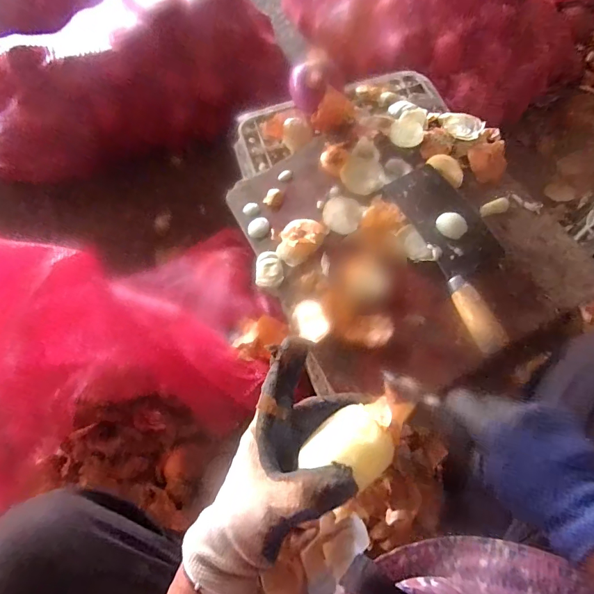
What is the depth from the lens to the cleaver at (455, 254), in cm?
48.7
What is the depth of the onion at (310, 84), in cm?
58.1
